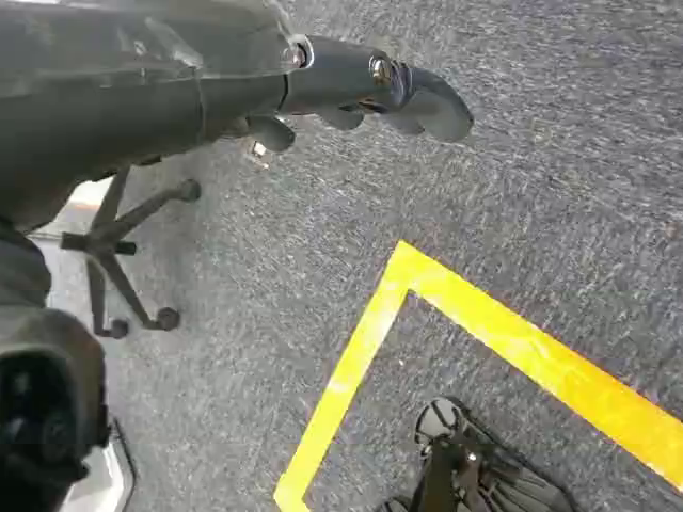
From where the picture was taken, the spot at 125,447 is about 133.0 cm away.
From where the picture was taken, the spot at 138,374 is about 130.2 cm away.
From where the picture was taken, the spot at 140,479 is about 124.4 cm away.
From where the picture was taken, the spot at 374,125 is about 76.0 cm away.
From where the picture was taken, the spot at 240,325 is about 97.9 cm away.
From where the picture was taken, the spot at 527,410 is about 52.8 cm away.
